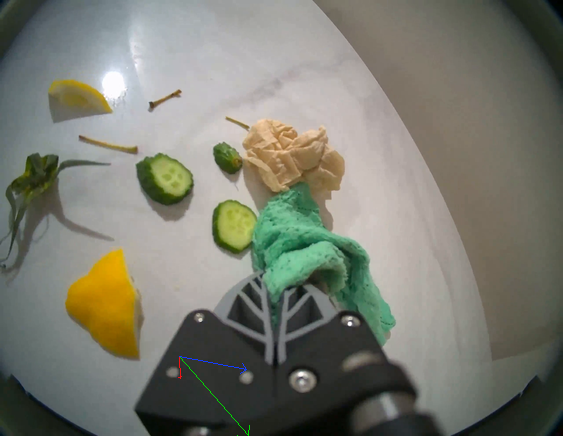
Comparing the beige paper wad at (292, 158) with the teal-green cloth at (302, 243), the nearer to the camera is the teal-green cloth.
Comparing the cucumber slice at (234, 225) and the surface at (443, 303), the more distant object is the surface at (443, 303).
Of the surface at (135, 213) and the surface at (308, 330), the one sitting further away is the surface at (135, 213).
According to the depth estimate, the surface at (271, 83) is 0.21 meters from the camera.
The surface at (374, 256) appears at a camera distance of 0.21 meters.
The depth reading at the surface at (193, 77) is 0.15 meters.
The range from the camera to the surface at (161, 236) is 0.10 meters.
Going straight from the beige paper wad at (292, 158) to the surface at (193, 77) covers 0.10 meters.
